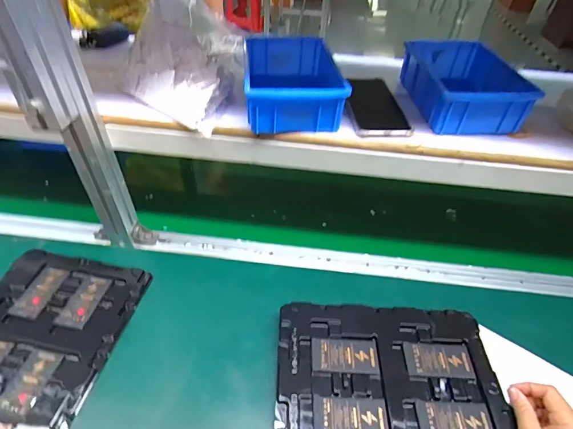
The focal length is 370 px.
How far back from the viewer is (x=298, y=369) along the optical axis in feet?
1.494

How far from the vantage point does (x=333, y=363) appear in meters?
0.466

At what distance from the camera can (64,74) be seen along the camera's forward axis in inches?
16.77

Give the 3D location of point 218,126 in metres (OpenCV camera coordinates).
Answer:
(-0.093, -0.121, 0.500)

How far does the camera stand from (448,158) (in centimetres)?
49.2

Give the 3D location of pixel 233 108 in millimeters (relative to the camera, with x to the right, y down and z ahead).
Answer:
(-78, -158, 542)

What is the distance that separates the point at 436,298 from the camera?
566 mm

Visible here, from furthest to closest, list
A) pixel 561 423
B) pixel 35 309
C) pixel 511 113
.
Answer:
pixel 35 309 → pixel 511 113 → pixel 561 423

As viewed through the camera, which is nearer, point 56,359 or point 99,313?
point 56,359

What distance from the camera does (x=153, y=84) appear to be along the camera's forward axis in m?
0.504

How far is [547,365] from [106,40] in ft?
2.916

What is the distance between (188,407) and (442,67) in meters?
0.662

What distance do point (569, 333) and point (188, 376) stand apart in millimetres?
557

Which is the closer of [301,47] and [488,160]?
[488,160]

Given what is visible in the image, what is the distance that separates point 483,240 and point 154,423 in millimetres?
817

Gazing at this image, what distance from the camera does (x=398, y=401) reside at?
1.436 ft

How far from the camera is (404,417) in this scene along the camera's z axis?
0.426 m

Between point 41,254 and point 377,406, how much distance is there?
560 millimetres

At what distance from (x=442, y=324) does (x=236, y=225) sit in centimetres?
37.5

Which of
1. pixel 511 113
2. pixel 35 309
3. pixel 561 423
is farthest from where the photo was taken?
pixel 35 309

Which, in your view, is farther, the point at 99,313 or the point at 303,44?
the point at 303,44

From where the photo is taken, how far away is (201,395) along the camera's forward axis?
471mm

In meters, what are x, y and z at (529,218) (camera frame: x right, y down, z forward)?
(0.487, 0.009, 0.731)
